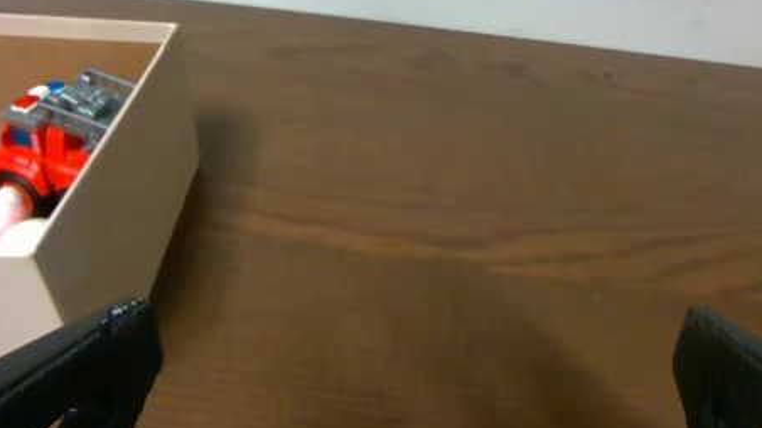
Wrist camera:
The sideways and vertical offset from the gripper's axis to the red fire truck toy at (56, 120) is 18.4 cm to the left and 3.3 cm down.
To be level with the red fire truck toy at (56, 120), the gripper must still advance 18.8 cm.
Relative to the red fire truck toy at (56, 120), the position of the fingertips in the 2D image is lower.
